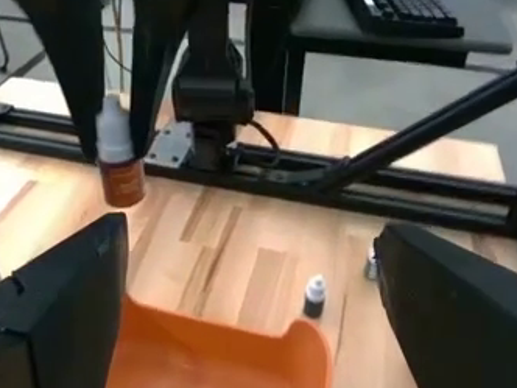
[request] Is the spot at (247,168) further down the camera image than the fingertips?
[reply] No.
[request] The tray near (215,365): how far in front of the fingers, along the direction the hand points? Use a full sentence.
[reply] Counting only the direction the gripper points, the tray near (215,365) is ahead of the jaw tips by 0.243 m.
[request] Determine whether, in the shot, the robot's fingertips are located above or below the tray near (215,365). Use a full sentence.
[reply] In the shot, the robot's fingertips are above the tray near (215,365).
